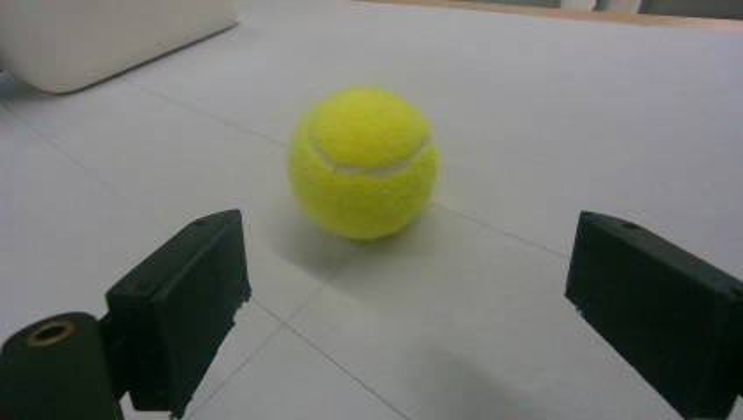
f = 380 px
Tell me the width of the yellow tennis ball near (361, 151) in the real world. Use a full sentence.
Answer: A gripper closing on the yellow tennis ball near (361, 151) needs an opening of about 6.0cm.
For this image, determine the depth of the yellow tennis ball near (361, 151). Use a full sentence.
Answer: The depth of the yellow tennis ball near (361, 151) is 14.1cm.
